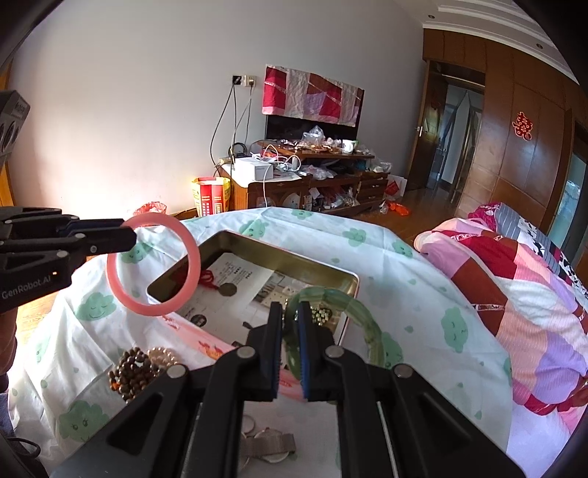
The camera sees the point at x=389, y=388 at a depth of 6.1 cm.
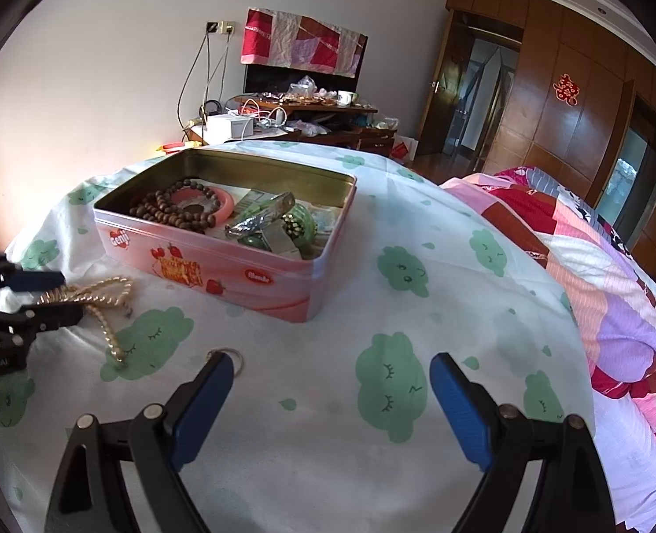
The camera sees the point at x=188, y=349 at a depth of 13.5 cm.
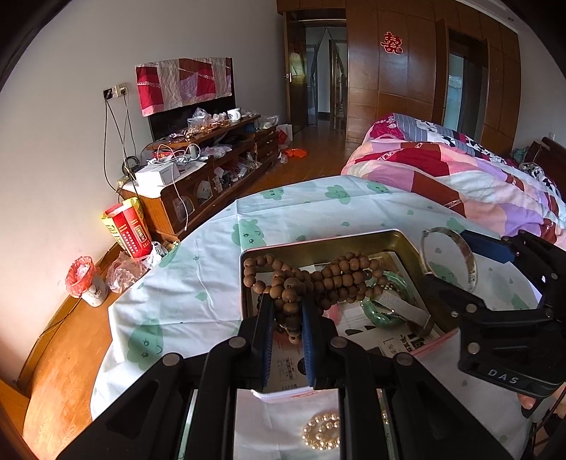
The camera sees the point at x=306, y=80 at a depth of 300.7 cm.
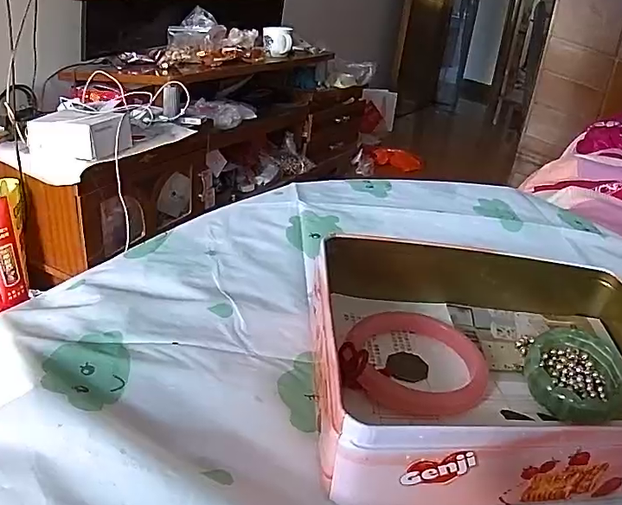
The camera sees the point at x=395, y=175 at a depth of 236.6 cm.
